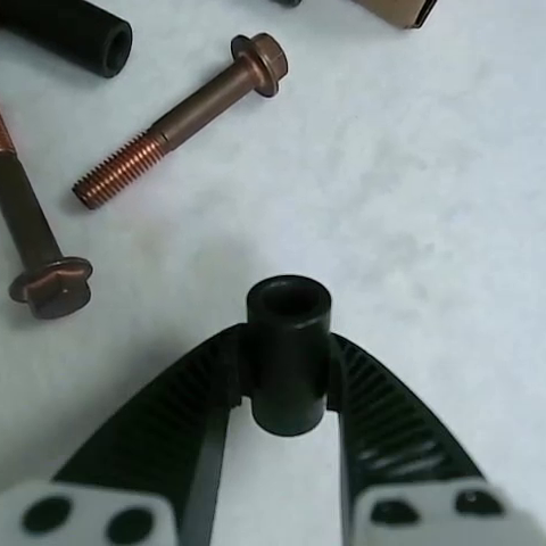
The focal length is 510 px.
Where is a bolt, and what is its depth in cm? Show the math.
Location: (257, 68)
Edge pixels: (109, 199), (277, 45)
Span in the image = sqrt((277 - 109)^2 + (199 - 45)^2) = 228 px
Real span ≈ 6.9 cm
Distance = focal length * real span / span in the image = 510 * 6.9 / 228 = 15.4 cm
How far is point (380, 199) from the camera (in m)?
0.17
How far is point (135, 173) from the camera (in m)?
0.15
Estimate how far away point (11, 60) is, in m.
0.16
